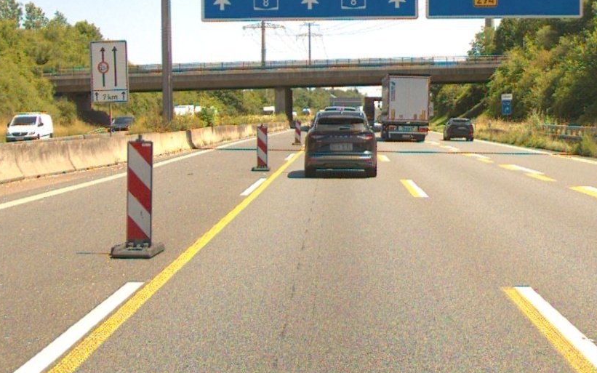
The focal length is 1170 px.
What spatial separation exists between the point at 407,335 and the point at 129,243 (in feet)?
17.5

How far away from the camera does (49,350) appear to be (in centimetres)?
774

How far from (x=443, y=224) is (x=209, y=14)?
3471cm

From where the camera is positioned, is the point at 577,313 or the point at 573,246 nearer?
the point at 577,313

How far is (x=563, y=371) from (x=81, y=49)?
112 feet

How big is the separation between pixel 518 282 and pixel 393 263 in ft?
6.20

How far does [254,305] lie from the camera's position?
31.3 feet

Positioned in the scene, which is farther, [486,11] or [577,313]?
[486,11]

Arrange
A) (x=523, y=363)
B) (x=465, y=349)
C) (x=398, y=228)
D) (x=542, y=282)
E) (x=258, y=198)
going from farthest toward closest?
(x=258, y=198)
(x=398, y=228)
(x=542, y=282)
(x=465, y=349)
(x=523, y=363)

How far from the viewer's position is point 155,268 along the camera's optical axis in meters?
12.2

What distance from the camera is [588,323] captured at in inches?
349

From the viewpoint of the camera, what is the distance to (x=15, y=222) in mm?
17005

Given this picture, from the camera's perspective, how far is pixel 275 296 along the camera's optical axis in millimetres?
10151

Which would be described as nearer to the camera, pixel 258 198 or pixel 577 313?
pixel 577 313

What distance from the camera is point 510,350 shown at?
7.72m

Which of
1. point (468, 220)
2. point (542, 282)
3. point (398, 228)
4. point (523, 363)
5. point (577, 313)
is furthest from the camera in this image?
point (468, 220)

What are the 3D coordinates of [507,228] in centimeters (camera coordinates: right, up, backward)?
(294, -57, -1645)

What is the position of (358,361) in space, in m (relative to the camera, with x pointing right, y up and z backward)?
(0.37, -1.03, -7.29)

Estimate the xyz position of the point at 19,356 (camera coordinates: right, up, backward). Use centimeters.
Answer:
(-176, -102, -762)

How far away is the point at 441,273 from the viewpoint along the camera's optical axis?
11548 millimetres

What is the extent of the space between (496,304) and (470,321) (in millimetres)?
910

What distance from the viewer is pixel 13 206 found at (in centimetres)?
2002

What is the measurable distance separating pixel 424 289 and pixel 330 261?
2.03m
